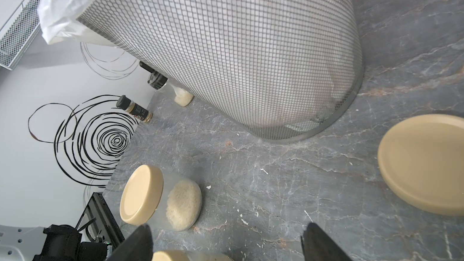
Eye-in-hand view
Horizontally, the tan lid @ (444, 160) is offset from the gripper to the right.
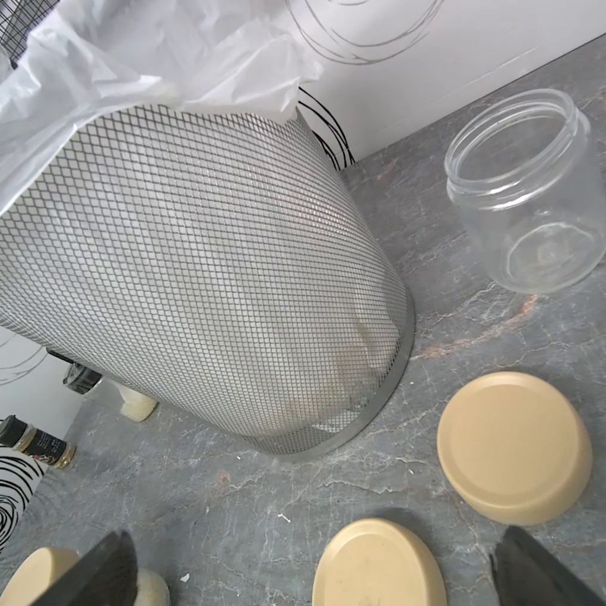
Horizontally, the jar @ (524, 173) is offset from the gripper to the right.
